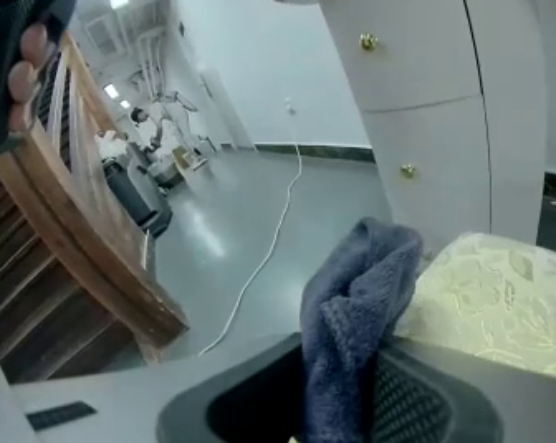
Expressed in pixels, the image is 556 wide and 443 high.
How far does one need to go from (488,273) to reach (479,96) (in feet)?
0.95

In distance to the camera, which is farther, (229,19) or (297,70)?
(229,19)

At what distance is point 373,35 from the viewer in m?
0.29

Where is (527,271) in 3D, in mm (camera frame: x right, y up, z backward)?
(161, -36, -114)

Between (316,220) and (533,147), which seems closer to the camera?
(533,147)

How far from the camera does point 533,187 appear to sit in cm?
32.9

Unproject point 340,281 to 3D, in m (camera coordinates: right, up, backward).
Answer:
(0.025, -0.026, -0.101)

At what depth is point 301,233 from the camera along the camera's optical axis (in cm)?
111.1

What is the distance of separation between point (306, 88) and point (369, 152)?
0.56 meters

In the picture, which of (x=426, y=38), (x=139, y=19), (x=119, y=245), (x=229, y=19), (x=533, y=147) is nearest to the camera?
(x=426, y=38)

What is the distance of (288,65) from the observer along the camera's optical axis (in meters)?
1.42

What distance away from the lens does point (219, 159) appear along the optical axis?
11.597 feet

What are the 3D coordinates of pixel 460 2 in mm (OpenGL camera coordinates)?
(215, 281, -198)

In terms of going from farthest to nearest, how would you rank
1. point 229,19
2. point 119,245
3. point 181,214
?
1. point 181,214
2. point 229,19
3. point 119,245

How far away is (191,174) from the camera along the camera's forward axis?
363.1 cm

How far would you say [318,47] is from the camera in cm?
111.3

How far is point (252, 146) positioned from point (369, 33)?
8.831 ft

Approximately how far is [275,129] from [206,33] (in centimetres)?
127.3

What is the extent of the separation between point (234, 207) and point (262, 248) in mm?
670

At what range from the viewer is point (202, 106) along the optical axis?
3.71m

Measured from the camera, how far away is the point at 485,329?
0.351 ft

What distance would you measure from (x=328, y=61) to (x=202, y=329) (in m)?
1.33

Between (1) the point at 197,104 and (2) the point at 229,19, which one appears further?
(1) the point at 197,104
